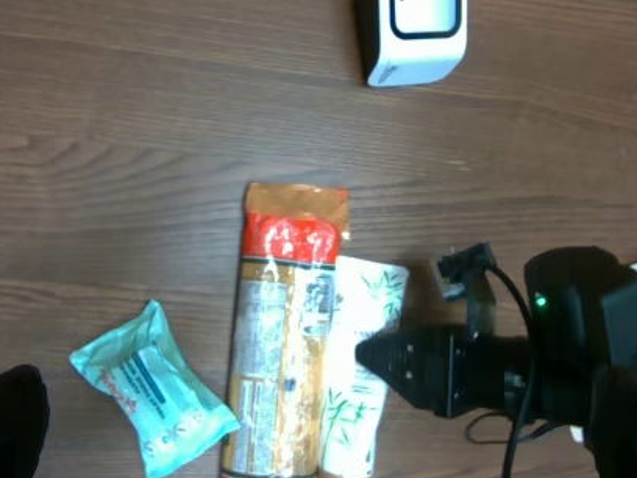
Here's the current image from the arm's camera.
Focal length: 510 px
Is the green packet found on the right side of the jaws from the camera's view?
A: Yes B: No
B
Give the along-axis distance from the fingertip plane to the green packet.
A: 48.6 cm B: 23.9 cm
B
